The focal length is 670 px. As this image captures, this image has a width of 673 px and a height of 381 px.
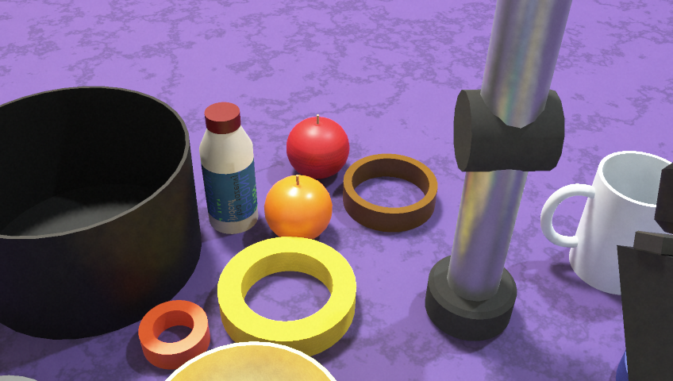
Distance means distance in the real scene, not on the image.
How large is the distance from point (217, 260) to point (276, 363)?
14.3 cm

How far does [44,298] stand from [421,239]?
327 millimetres

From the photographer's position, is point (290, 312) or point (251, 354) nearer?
point (251, 354)

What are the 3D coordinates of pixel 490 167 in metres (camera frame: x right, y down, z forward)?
(0.101, -0.015, 0.438)

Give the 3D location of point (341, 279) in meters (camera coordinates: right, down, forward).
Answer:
(0.004, 0.074, 0.561)

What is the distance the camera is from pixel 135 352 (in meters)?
0.531

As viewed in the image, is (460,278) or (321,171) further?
(321,171)

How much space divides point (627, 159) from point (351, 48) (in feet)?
1.452

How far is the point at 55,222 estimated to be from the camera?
2.088 ft

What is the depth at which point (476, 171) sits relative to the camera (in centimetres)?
44.8

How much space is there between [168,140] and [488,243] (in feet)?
1.002

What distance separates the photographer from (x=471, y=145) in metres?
0.425

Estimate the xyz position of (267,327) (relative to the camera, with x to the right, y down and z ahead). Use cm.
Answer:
(-5.3, 10.6, 52.1)

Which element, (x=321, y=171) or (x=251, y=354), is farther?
(x=321, y=171)

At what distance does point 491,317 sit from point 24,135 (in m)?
0.441

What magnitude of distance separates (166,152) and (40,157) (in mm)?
120

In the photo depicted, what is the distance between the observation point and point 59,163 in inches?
25.58

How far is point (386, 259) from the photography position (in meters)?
0.612

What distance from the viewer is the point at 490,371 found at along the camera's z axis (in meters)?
0.522

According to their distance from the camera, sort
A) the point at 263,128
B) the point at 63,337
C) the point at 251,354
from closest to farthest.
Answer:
the point at 251,354, the point at 63,337, the point at 263,128

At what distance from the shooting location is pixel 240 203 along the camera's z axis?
0.613 metres

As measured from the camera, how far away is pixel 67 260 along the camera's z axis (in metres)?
0.482

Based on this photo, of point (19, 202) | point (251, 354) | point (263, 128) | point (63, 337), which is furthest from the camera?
point (263, 128)
